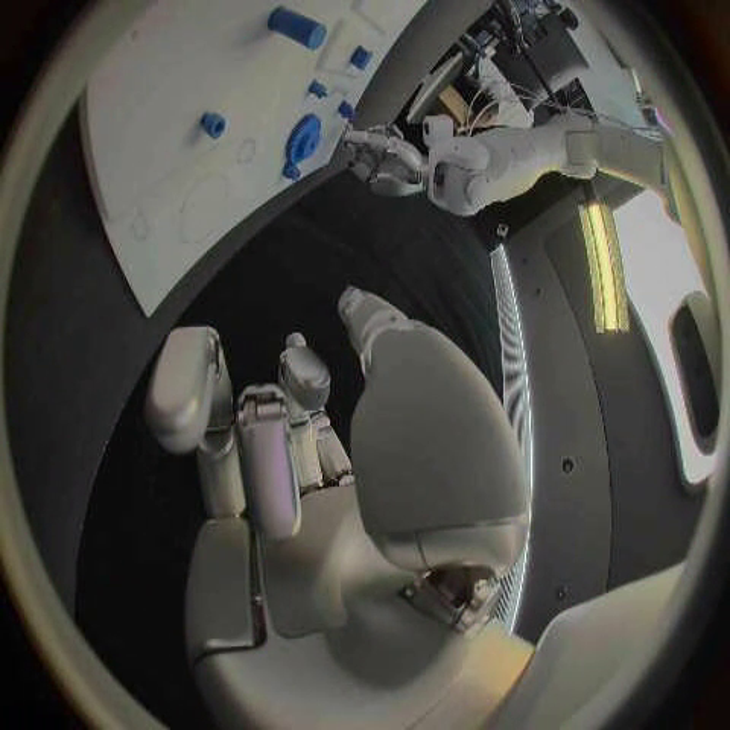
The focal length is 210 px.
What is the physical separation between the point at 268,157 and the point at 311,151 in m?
0.068

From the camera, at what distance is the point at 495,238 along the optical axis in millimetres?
2395

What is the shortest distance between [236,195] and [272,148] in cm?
6.1

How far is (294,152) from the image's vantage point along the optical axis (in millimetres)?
201

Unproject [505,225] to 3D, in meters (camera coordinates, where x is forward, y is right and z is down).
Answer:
(2.242, 2.098, -1.592)

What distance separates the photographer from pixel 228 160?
0.427 ft

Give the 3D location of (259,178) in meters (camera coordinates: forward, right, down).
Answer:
(0.192, -0.119, -0.179)

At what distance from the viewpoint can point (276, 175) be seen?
219 mm

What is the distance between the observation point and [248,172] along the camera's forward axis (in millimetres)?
167

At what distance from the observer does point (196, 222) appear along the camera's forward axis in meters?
0.143

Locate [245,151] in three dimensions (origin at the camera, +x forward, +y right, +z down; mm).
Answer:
(141, -110, -166)

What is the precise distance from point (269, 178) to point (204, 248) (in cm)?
11.2

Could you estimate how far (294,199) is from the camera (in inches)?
13.98

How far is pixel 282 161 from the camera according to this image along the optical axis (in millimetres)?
208

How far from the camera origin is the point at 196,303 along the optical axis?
22.6cm

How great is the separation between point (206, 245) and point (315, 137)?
17.8 cm

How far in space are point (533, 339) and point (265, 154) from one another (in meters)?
1.943
